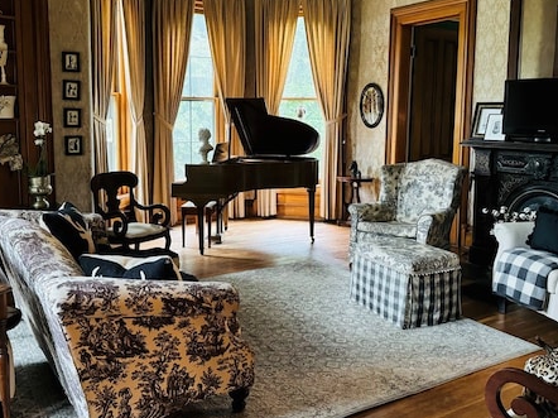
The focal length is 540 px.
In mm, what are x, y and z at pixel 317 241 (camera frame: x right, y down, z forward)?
(429, 363, 6131)

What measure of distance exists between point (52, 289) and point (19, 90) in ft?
9.98

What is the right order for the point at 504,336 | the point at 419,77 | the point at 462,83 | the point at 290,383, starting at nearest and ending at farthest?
the point at 290,383, the point at 504,336, the point at 462,83, the point at 419,77

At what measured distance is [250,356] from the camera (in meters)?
2.55

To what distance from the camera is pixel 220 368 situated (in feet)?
8.04

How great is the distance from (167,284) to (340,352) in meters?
1.48

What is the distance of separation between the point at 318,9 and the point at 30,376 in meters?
5.45

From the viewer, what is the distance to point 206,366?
2400 millimetres

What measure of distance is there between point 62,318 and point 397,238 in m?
3.13

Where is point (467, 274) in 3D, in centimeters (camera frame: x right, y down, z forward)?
(172, 59, 504)

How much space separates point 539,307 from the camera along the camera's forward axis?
3.60 metres

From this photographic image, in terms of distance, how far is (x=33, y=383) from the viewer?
288cm

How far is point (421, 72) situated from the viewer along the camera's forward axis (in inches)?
261

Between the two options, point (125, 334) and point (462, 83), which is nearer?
point (125, 334)

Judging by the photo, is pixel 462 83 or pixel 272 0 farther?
pixel 272 0

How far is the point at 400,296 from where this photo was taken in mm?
3700

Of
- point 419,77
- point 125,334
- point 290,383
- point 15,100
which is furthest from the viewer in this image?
point 419,77

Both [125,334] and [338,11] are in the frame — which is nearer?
[125,334]

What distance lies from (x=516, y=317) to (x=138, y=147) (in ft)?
13.8

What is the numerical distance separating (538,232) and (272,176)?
2545 mm

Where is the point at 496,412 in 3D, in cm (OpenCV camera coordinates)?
(70, 66, 183)

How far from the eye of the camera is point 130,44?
19.1 ft

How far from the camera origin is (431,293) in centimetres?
374
